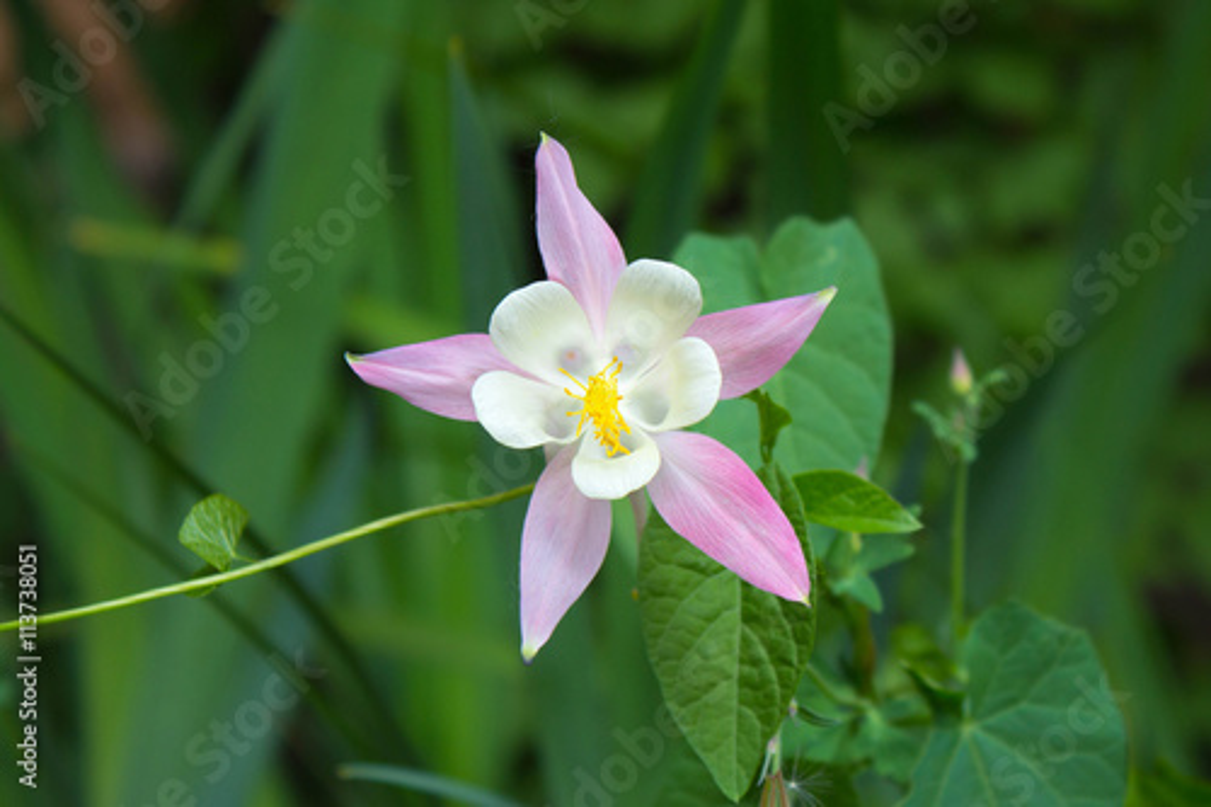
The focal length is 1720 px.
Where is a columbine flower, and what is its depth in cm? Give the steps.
Pixel: (611, 403)
Endpoints: (538, 151), (805, 602)
Apparent span = sqrt((805 - 538)**2 + (602 - 151)**2) = 524 px
Actual span ~ 6.9 cm
Distance = focal length * actual span / apparent span = 1720 * 6.9 / 524 = 22.6 cm
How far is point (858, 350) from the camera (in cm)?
26.7
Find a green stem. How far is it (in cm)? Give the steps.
Pixel: (957, 553)
Endpoints: (955, 645), (960, 459)
Apparent span = sqrt((960 - 955)**2 + (645 - 459)**2) = 186 px
Actual span ~ 2.8 cm
Distance = focal length * actual span / apparent span = 1720 * 2.8 / 186 = 25.9 cm
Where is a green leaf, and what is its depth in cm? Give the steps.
Pixel: (722, 645)
Endpoints: (739, 796), (764, 471)
Apparent span = sqrt((764 - 739)**2 + (796 - 471)**2) = 326 px
Actual span ~ 4.1 cm
Distance = focal length * actual span / apparent span = 1720 * 4.1 / 326 = 21.6 cm
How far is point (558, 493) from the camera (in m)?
0.225
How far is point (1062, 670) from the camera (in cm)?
25.1
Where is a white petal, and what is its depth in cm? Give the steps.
Pixel: (650, 313)
Endpoints: (621, 379), (676, 267)
Apparent span = sqrt((676 - 621)**2 + (379 - 267)**2) = 125 px
Actual span ~ 1.7 cm
Distance = focal length * actual span / apparent span = 1720 * 1.7 / 125 = 23.4 cm
